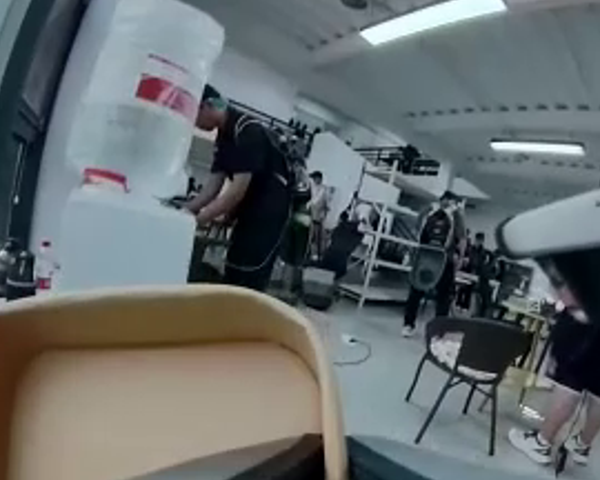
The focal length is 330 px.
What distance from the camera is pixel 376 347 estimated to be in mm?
2626

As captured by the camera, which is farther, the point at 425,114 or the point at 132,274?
the point at 425,114

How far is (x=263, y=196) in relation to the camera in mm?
1748

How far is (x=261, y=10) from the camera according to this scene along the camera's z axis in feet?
9.62

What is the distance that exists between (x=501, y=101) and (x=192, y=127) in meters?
3.72

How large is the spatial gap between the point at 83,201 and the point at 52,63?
1489mm

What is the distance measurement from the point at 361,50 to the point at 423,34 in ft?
2.08

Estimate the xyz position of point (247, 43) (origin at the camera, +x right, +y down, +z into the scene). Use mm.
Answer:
(-601, -2212, 3501)

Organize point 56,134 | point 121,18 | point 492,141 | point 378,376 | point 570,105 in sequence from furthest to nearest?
point 492,141 > point 570,105 > point 378,376 > point 56,134 > point 121,18

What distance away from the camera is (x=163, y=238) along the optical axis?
0.72 meters

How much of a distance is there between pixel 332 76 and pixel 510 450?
13.782 feet

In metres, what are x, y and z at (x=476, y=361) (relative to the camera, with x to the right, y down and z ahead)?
(0.809, 0.549, 1.341)

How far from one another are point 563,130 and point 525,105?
0.54m

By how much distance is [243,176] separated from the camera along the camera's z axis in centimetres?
168.4

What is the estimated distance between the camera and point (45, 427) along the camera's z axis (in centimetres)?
13.0

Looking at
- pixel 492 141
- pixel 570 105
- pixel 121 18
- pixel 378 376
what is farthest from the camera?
pixel 492 141

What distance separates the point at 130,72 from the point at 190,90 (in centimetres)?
14.0

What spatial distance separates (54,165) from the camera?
168.8cm

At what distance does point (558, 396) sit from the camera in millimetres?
1250

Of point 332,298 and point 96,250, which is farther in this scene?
point 332,298

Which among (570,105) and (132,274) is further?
(570,105)

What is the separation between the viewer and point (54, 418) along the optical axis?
0.432 feet

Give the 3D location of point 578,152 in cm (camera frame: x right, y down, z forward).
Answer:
(303.9, -104.0, 295.5)
